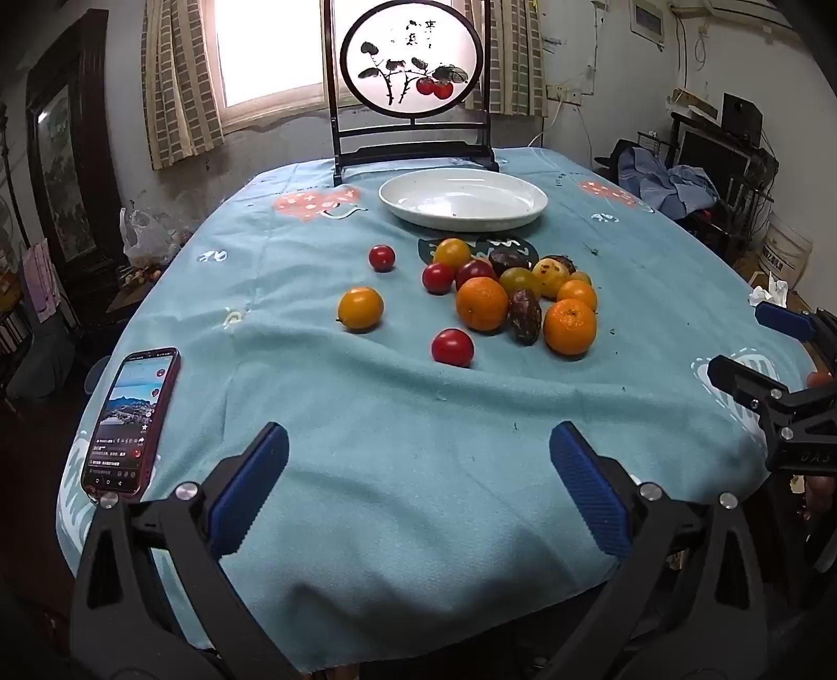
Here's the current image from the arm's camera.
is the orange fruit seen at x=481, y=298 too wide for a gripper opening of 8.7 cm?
No.
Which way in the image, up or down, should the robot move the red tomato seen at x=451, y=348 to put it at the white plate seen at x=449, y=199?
up
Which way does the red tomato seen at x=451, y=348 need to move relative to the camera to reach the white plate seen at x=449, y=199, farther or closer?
farther
